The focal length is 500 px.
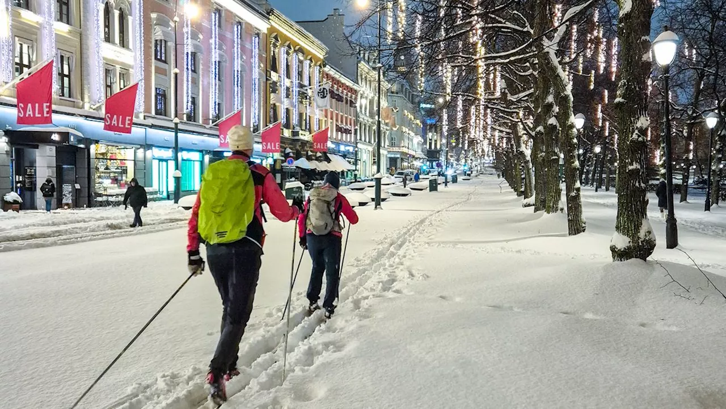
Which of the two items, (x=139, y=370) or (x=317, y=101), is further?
(x=317, y=101)

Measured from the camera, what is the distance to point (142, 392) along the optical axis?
3672 mm

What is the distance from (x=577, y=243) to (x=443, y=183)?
46034 mm

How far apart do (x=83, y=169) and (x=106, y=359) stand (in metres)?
21.5

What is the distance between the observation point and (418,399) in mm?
3406

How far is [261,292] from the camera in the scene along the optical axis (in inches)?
269

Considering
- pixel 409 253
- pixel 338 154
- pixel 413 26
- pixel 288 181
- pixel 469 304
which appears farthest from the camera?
pixel 338 154

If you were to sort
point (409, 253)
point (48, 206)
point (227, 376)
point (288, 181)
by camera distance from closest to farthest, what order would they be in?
point (227, 376) < point (409, 253) < point (48, 206) < point (288, 181)

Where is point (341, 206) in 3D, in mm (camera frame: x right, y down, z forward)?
(-252, 20, 5727)

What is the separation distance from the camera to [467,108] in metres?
29.3

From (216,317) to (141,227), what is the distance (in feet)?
36.7

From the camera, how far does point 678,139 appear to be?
52.1 m

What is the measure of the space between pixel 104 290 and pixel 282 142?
37047 mm

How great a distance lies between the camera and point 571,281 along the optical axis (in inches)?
261

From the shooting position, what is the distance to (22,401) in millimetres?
3545

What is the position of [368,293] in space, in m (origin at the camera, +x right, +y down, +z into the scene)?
(0.07, 1.17, 6.53)

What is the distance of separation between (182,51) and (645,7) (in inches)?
1081

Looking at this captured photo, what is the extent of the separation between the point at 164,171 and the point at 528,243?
23685 millimetres

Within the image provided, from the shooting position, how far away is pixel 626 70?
7223mm

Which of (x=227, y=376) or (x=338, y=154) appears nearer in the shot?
(x=227, y=376)

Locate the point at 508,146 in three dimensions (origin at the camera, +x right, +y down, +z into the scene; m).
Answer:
(10.96, -4.40, 37.41)

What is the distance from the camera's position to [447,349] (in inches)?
171

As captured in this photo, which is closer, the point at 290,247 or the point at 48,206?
the point at 290,247
